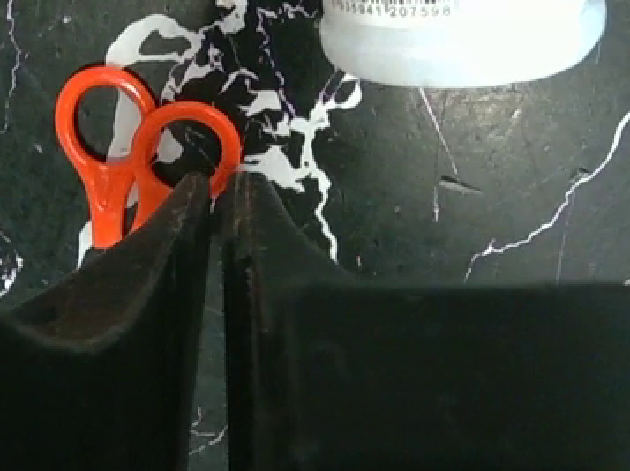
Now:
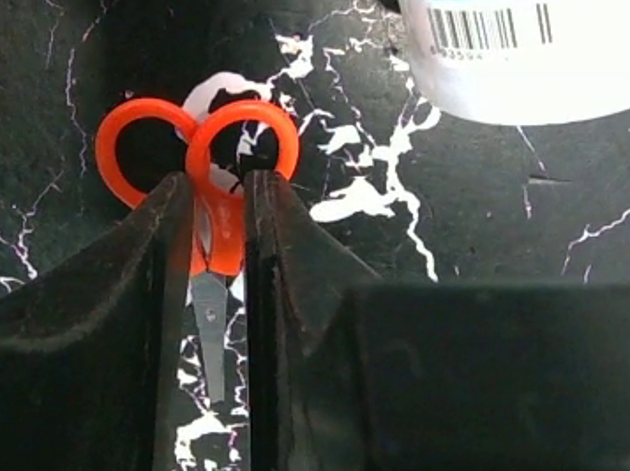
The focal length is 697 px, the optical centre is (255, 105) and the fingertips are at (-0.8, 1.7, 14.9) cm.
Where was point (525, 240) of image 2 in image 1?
[429, 243]
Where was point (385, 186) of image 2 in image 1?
[299, 159]
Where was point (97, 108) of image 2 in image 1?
[36, 29]
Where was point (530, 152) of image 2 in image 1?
[444, 153]
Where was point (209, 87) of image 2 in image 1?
[143, 26]
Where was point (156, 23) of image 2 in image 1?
out of view
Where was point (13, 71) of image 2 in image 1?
out of view
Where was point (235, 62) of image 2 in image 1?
[172, 7]
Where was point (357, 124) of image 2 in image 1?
[279, 91]
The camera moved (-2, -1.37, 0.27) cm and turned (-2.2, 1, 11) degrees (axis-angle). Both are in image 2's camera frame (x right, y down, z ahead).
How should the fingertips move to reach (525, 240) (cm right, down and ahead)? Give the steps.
In image 1: (429, 243)
Lens distortion: small
With the camera's turn undone = (429, 243) rotated by (2.2, -1, -11) degrees = (436, 181)
Disparity in x = 436 − 525 = -89 px
Pixels from centre = 436 − 255 = 181 px
Depth = (focal length × move right − pixels from centre × move ahead) ÷ disparity = (697 × (-2) − 181 × 0.27) ÷ (-89) = (-1394 − 48.87) ÷ (-89) = -1442.87 ÷ (-89) = 16.2 cm
Right of the camera = (x − centre x) × depth ÷ focal length = (525 − 255) × 16.2 ÷ 697 = 6.3 cm
Down from the camera = (y − centre y) × depth ÷ focal length = (240 − 105) × 16.2 ÷ 697 = 3.1 cm
Offset = (right, down, depth) − fingertips = (6.3, 3.1, 16.2) − (-0.8, 1.7, 14.9) = (7.1, 1.4, 1.3) cm
Between the fingers? no
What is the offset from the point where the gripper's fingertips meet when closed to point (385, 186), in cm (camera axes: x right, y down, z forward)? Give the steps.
In image 1: (299, 159)
Lens distortion: small
With the camera's turn undone = (299, 159) rotated by (2.2, -1, -11) degrees = (294, 124)
Disparity in x = 294 − 385 = -91 px
Pixels from centre = 294 − 255 = 39 px
Depth = (focal length × move right − pixels from centre × move ahead) ÷ disparity = (697 × (-2) − 39 × 0.27) ÷ (-91) = (-1394 − 10.53) ÷ (-91) = -1404.53 ÷ (-91) = 15.4 cm
Right of the camera = (x − centre x) × depth ÷ focal length = (385 − 255) × 15.4 ÷ 697 = 2.9 cm
Down from the camera = (y − centre y) × depth ÷ focal length = (186 − 105) × 15.4 ÷ 697 = 1.8 cm
Offset = (right, down, depth) − fingertips = (2.9, 1.8, 15.4) − (-0.8, 1.7, 14.9) = (3.7, 0.1, 0.5) cm
Between the fingers? maybe
